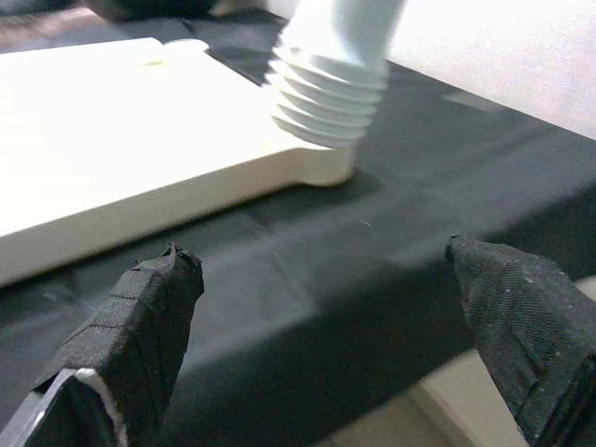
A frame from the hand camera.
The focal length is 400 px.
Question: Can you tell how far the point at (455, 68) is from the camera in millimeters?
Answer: 499 mm.

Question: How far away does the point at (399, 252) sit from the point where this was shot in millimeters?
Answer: 263 mm.

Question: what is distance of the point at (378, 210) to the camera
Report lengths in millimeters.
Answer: 299 mm.

